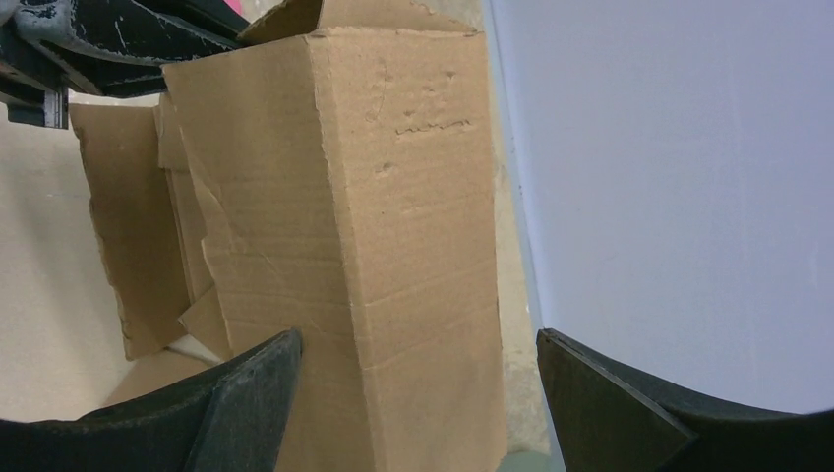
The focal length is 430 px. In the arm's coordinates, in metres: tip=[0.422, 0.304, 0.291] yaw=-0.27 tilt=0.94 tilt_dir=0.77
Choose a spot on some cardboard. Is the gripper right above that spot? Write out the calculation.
Cardboard: at (334, 117)
Going straight down, the gripper lands at: (419, 317)
Error right in the picture ≈ -0.037 m
Error up in the picture ≈ 0.061 m
Picture right, in the arm's axes = (cos(yaw), sin(yaw)) = (cos(-0.27), sin(-0.27)) = (0.964, -0.267)
Picture up, in the arm's axes = (-sin(yaw), cos(yaw)) = (0.267, 0.964)
Move = error right × picture right + error up × picture up = -0.037 × (0.964, -0.267) + 0.061 × (0.267, 0.964) = (-0.019, 0.069) m
Goal = tip + move = (0.422, 0.304) + (-0.019, 0.069) = (0.403, 0.373) m
Length of the move = √((-0.019)² + 0.069²) = 0.072 m
Lined up (within 0.02 m)? 0.072 ≥ 0.02, so no
